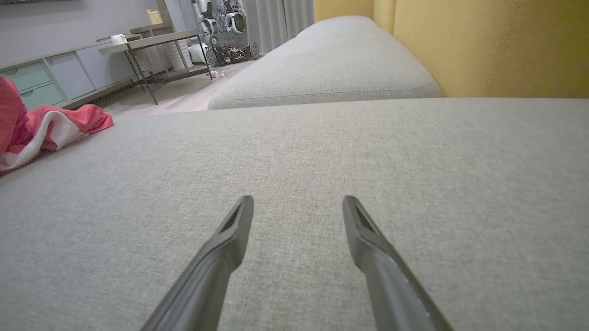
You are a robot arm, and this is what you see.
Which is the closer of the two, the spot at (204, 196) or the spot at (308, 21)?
The spot at (204, 196)
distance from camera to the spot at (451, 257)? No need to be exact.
Approximately 107 mm
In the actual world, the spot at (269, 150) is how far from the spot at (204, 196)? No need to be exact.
Approximately 71 mm
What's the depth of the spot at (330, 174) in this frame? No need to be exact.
Approximately 165 mm
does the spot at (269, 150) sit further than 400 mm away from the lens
Nope
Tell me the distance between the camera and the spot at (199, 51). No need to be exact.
Approximately 3026 mm
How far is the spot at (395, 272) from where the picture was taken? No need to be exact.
Approximately 69 mm
